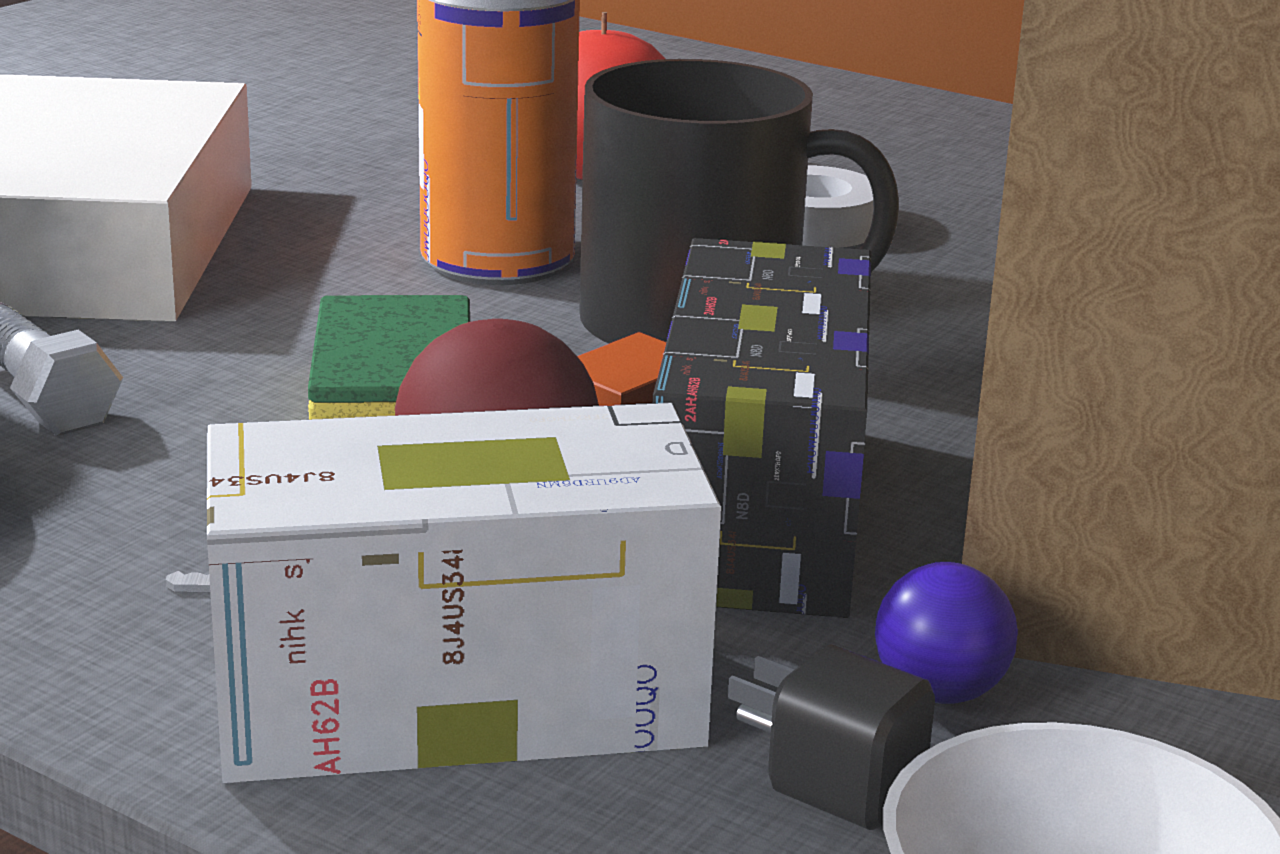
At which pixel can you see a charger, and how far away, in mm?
[838, 728], 531 mm

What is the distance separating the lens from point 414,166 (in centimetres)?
102.0

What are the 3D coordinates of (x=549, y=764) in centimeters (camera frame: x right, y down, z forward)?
(-2.4, 9.1, 56.6)

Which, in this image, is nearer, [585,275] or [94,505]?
[94,505]

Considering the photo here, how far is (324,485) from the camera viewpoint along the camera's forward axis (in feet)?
1.789

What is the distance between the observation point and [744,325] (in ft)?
2.182

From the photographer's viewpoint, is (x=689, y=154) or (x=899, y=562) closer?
(x=899, y=562)

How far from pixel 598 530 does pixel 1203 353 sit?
17.3 cm

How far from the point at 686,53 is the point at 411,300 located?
48.2cm

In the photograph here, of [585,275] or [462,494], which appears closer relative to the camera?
[462,494]

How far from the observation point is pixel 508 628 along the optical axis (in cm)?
54.7

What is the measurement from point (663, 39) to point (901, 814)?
0.806 metres

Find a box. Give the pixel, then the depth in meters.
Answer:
(459, 589), 0.540 meters

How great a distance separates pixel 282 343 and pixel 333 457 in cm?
26.8

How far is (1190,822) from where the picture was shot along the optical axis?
52.9cm

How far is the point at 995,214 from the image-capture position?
983mm

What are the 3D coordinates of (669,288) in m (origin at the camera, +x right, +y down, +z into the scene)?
(0.011, -0.053, 0.805)

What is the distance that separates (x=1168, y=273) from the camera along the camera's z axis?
0.564m

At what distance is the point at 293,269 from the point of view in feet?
2.921
